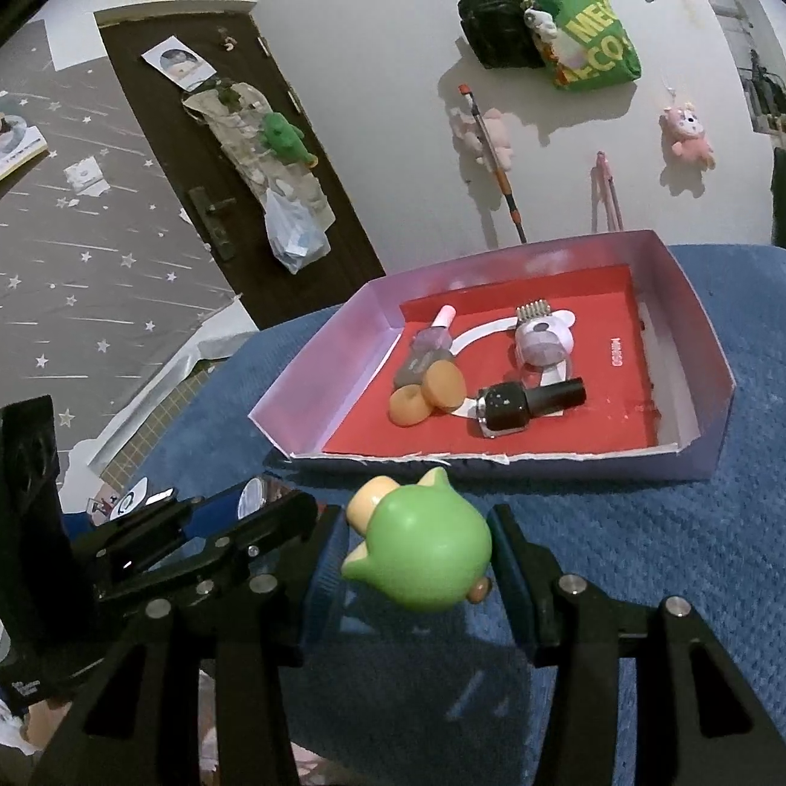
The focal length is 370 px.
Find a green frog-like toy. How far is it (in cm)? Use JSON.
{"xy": [426, 549], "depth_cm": 9.6}
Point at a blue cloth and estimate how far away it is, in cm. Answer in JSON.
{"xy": [396, 719], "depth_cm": 13.9}
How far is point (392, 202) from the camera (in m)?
1.41
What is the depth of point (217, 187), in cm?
85.3
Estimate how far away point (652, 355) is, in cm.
23.8
